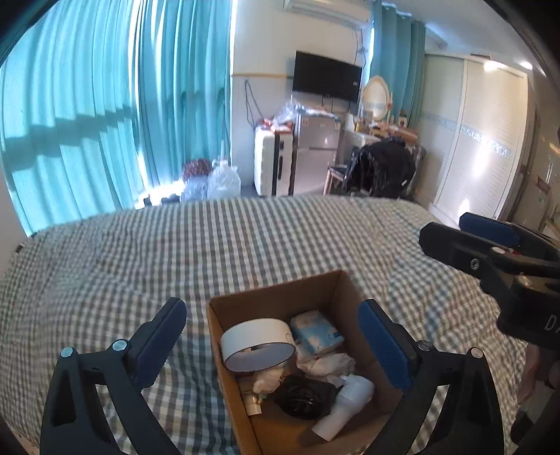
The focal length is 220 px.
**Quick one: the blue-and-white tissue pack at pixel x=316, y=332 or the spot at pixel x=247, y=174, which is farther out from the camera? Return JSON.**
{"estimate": "spot at pixel x=247, y=174"}

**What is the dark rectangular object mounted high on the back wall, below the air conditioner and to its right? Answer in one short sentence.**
It is a flat black screen that looks like a television.

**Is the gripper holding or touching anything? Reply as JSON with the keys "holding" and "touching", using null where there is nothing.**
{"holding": null, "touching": null}

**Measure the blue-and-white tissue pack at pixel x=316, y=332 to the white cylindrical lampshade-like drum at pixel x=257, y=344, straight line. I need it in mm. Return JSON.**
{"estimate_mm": 131}

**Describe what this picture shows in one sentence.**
A black gripper is open over a box of assorted items on a checked bedspread, in a bedroom with turquoise curtains and a wall-mounted screen.

